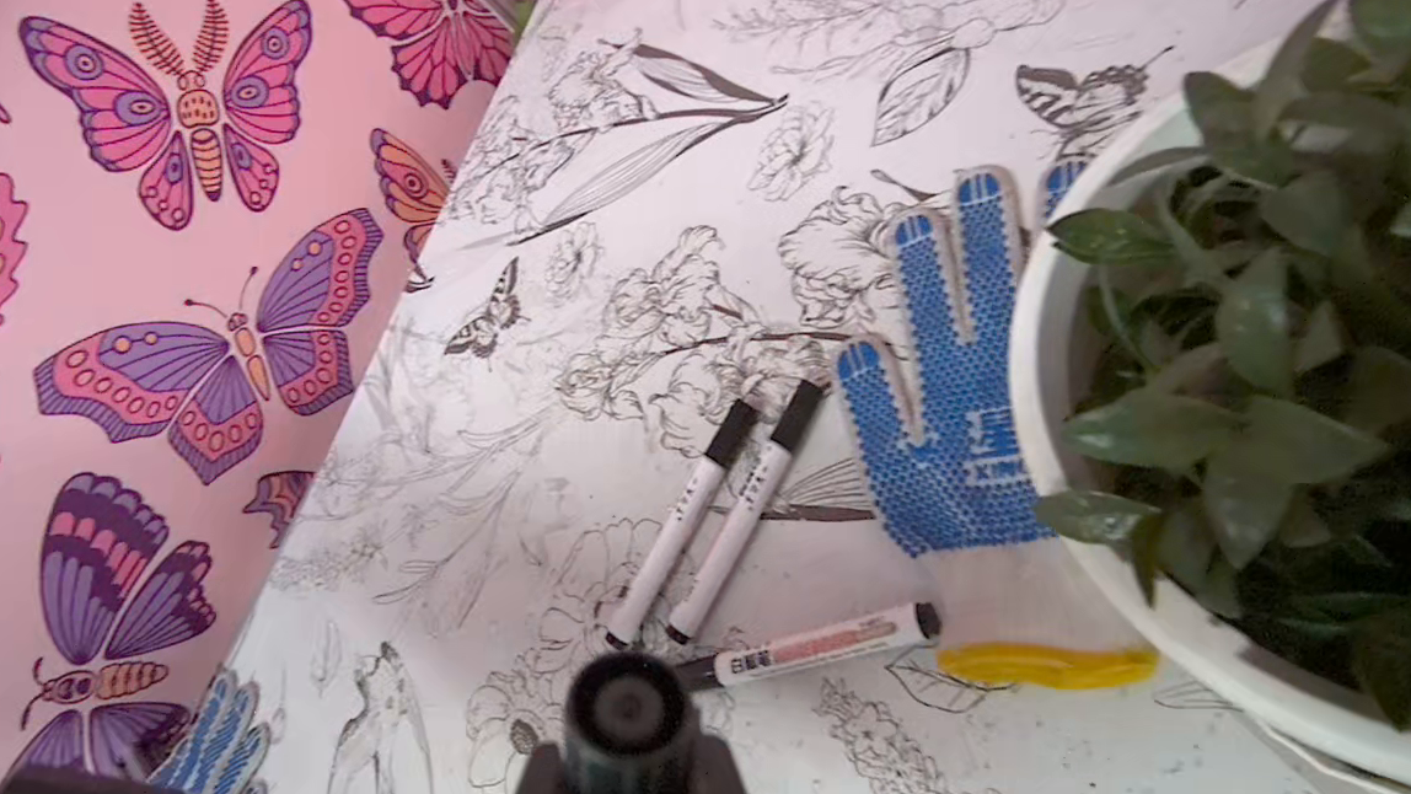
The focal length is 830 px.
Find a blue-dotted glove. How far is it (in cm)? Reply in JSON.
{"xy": [1031, 629], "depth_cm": 31.2}
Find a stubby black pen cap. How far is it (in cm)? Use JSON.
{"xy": [810, 393], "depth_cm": 41.9}
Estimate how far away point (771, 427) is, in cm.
43.6
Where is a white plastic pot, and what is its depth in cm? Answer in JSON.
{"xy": [1302, 707], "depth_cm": 16.0}
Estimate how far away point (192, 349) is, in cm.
69.4
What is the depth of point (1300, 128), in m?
0.173
